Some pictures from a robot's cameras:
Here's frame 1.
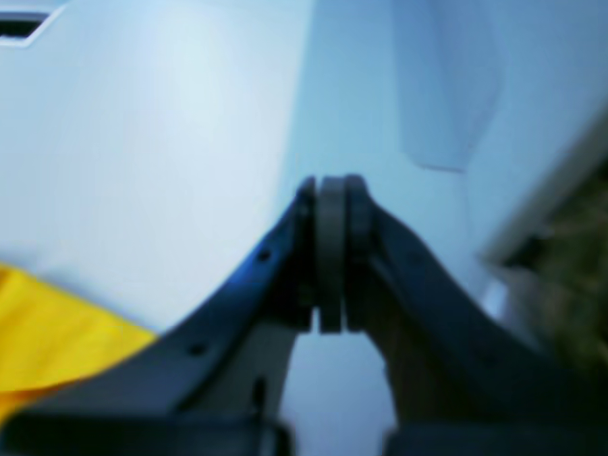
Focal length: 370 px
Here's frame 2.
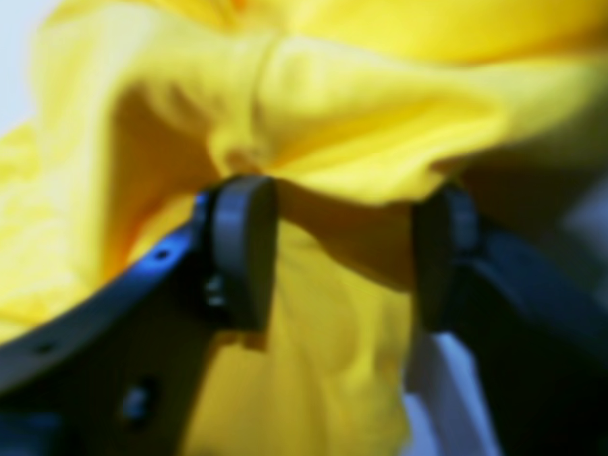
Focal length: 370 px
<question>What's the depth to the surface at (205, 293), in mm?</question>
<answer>The depth is 93 mm.</answer>
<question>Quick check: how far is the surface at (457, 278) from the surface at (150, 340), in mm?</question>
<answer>About 64 mm.</answer>
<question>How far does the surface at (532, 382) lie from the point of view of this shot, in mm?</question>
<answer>Maybe 61 mm.</answer>
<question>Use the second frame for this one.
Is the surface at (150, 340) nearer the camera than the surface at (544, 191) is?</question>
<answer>yes</answer>
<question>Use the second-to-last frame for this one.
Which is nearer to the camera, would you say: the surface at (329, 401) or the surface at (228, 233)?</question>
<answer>Closer: the surface at (329, 401)</answer>
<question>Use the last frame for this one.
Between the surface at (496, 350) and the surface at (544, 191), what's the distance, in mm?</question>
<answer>67 mm or so.</answer>
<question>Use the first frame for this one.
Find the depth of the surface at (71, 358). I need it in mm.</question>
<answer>Somewhere near 255 mm.</answer>
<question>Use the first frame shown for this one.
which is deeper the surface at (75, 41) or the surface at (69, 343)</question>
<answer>The more distant is the surface at (75, 41).</answer>
